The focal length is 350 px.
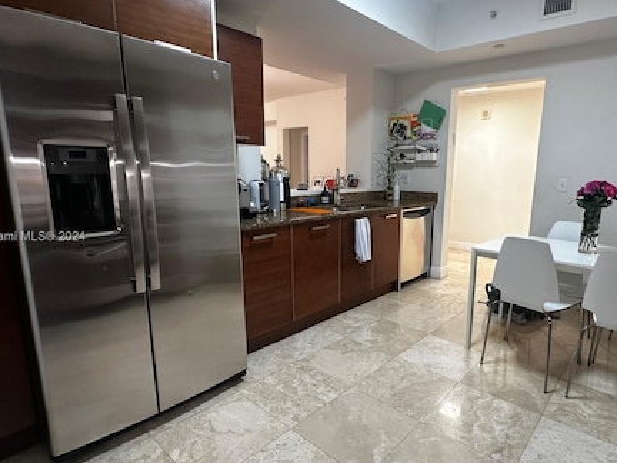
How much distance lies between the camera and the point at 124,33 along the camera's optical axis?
1.75 m

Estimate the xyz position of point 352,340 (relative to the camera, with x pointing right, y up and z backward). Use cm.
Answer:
(35, -80, -252)

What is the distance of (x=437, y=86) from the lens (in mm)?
3628

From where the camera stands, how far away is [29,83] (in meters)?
1.39

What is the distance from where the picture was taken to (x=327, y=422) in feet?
5.61

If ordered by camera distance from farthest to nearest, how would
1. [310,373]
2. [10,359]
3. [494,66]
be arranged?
[494,66] > [310,373] > [10,359]

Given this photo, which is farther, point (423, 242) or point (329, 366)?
point (423, 242)

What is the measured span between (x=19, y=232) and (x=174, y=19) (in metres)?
1.20

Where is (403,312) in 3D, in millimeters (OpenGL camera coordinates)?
(874, -718, -2976)

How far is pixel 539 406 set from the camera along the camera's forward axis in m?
1.67

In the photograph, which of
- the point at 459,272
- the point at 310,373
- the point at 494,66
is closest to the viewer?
the point at 310,373

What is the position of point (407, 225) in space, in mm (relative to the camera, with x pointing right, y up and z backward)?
(1054, 62, -3448)

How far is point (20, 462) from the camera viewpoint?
1.67 metres

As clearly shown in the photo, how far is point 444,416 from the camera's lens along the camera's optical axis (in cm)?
167

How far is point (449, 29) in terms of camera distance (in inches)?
118

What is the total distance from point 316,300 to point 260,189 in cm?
98

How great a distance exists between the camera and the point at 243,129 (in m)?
2.49

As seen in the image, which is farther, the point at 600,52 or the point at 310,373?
the point at 600,52

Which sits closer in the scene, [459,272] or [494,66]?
[494,66]

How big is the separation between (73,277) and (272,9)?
205 centimetres

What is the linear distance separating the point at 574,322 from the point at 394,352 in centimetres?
168

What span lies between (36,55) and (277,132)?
5519 millimetres

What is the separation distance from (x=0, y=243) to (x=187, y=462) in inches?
45.7
